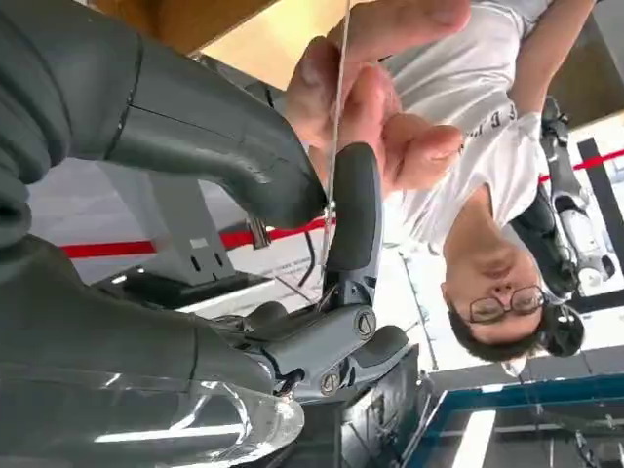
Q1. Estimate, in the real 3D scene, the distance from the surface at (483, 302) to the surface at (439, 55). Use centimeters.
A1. 48.5 centimeters.

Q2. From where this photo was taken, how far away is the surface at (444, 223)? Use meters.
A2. 0.837 meters.

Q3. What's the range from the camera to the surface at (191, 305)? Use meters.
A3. 1.083 meters.

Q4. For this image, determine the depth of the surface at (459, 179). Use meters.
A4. 0.820 meters.

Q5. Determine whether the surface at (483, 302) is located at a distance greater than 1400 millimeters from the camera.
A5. Nope.

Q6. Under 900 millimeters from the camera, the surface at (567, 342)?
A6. Nope.

